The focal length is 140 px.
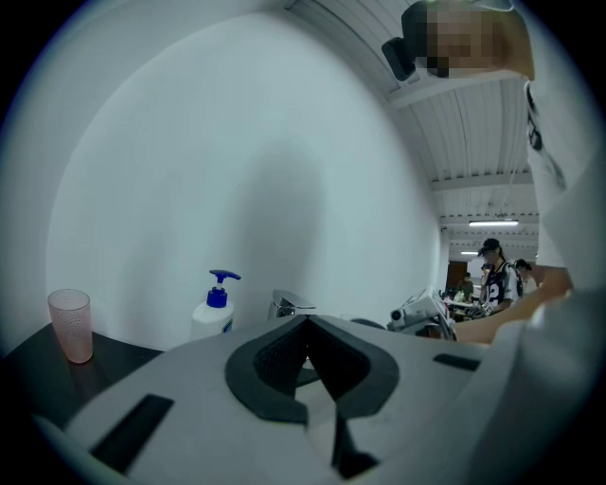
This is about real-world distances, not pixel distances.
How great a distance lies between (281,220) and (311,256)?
132mm

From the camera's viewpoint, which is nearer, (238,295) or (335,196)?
(238,295)

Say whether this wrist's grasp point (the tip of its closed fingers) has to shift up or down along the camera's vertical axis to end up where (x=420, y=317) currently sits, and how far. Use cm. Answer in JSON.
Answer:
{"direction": "down", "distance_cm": 6.5}

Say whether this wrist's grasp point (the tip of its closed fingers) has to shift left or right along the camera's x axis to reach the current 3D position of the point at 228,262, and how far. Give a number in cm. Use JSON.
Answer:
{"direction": "left", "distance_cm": 16.6}

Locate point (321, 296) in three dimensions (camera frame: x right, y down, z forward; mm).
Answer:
(51, 167, 420)

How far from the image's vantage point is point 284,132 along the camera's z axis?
34.0 centimetres

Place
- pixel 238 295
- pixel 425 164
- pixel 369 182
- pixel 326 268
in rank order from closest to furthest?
1. pixel 238 295
2. pixel 326 268
3. pixel 369 182
4. pixel 425 164

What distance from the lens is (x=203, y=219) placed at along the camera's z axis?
24.3 centimetres

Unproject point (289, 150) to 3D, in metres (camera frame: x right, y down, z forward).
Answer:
(-0.043, -0.254, 0.351)

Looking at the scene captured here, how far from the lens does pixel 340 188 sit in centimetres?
46.7

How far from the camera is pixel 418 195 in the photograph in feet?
3.754

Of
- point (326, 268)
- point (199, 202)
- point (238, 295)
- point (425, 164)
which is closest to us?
point (199, 202)

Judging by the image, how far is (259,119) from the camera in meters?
0.296

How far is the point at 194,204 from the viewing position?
0.762 ft

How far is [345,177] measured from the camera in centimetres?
48.5

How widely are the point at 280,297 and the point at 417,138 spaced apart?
2.369m

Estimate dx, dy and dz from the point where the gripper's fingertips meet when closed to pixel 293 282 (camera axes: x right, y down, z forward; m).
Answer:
(-0.039, 0.051, 0.252)

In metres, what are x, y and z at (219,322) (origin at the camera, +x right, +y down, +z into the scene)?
(-0.117, 0.110, 0.163)

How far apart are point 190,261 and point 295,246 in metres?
0.240

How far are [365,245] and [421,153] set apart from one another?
2.171 metres

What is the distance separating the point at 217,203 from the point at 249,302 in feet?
0.740

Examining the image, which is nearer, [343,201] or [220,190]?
[220,190]

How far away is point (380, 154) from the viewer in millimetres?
678

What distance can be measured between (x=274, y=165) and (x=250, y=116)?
0.152m

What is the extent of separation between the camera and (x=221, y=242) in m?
0.265

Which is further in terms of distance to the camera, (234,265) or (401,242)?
(401,242)

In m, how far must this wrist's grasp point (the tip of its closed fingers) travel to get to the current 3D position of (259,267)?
0.231
